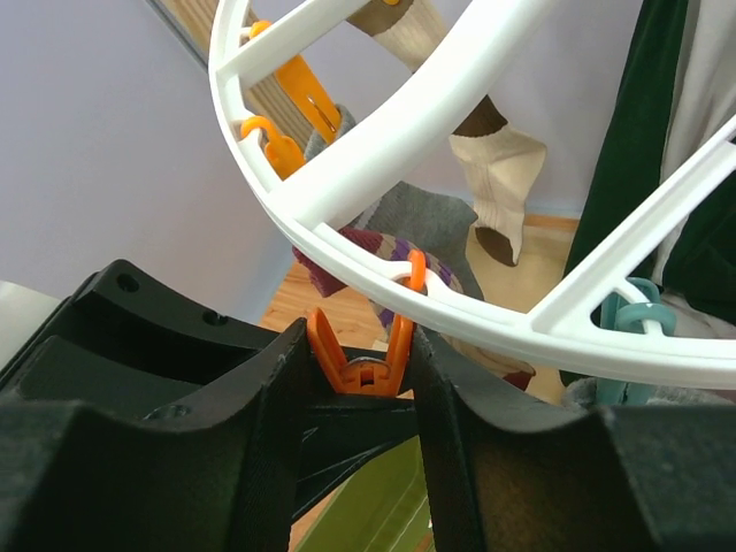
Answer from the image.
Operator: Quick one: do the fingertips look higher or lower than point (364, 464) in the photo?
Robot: The fingertips are higher in the photo.
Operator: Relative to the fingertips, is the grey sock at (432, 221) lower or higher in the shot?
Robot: The grey sock at (432, 221) is higher in the shot.
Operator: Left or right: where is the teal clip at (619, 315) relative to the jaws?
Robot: Right, that's it.
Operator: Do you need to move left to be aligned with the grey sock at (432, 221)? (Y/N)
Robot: N
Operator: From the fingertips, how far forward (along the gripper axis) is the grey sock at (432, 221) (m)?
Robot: Roughly 0.169m ahead of the tips.
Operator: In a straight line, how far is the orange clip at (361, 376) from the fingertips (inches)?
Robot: The orange clip at (361, 376) is 0.6in away.
